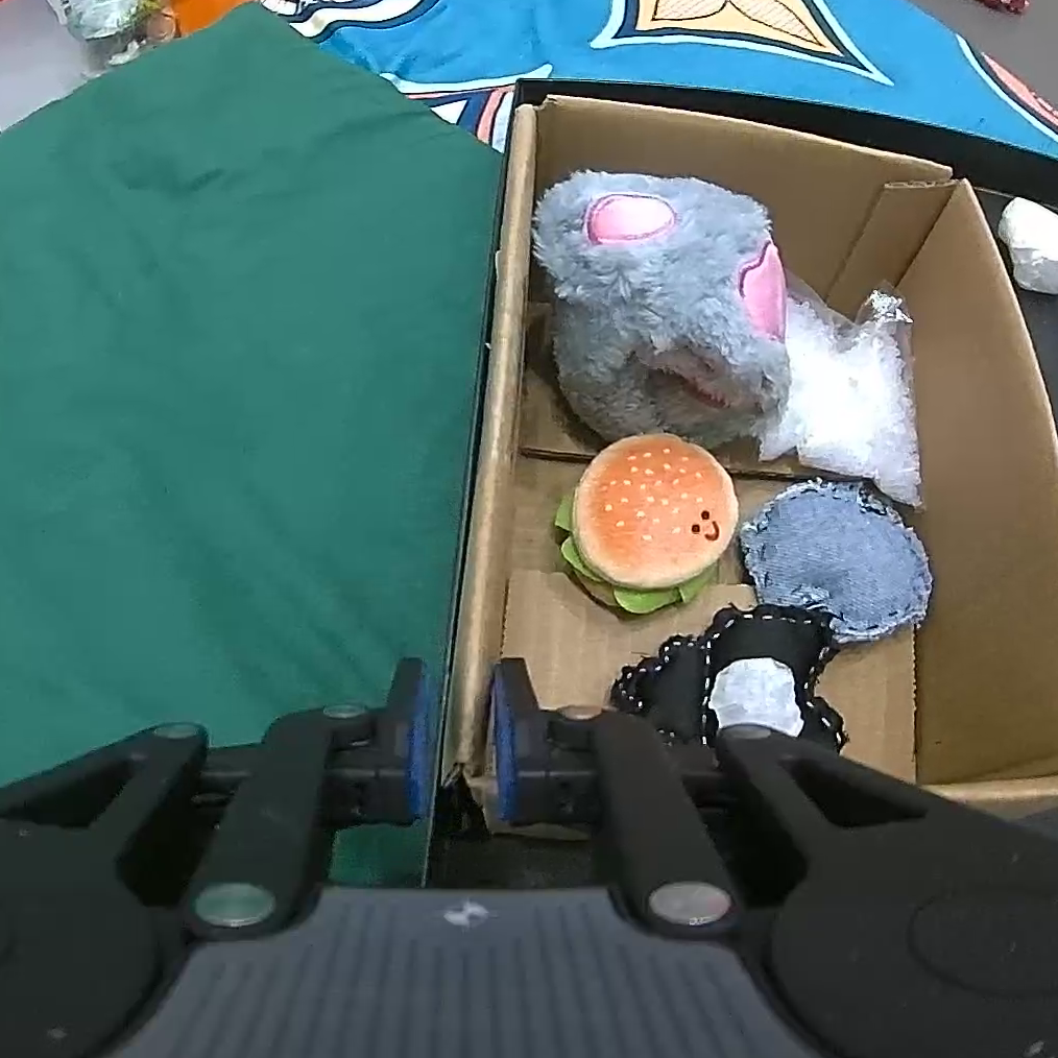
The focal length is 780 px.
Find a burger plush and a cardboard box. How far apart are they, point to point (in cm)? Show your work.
Burger plush: pixel (646, 525), depth ≈ 22.2 cm
Cardboard box: pixel (995, 462), depth ≈ 19.1 cm
Gap in the image plane ≈ 10.7 cm
Depth gap = 22.2 - 19.1 = 3.1 cm
Total distance = √(gap in the image plane² + depth gap²) = √(10.7² + 3.1²) = 11.1 cm
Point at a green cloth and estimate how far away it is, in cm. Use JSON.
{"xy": [55, 378], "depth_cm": 31.7}
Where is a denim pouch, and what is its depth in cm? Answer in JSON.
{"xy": [838, 561], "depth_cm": 22.3}
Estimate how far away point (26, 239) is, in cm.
35.6
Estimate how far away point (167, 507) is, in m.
0.286
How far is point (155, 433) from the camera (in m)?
0.301
